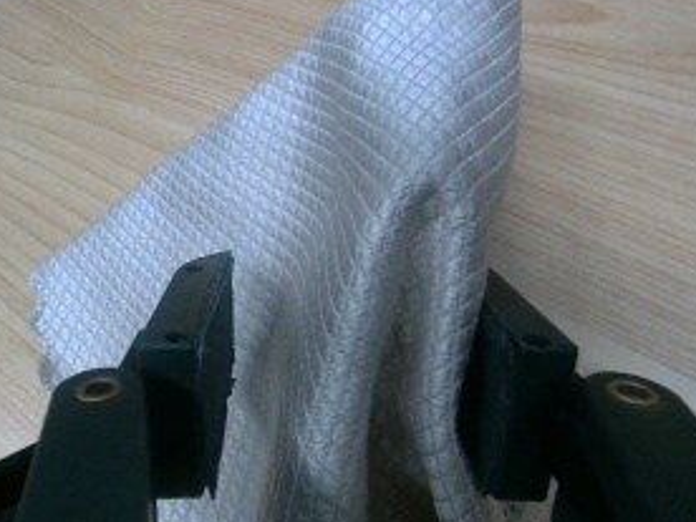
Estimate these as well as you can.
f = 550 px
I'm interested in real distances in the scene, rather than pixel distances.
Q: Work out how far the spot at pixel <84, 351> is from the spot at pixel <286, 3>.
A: approximately 13.8 cm
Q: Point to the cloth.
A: <349, 187>
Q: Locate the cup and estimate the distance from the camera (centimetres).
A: No cup in view, so I can't say.
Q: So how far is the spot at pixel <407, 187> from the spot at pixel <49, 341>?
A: approximately 10.0 cm
